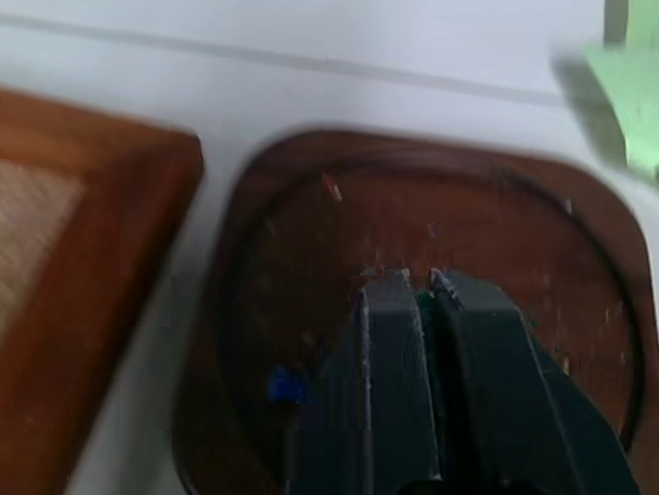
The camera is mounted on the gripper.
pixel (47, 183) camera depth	14 cm
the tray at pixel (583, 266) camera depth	14 cm
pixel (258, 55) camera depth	18 cm
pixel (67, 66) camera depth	17 cm
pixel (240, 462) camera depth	11 cm
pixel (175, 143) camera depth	14 cm
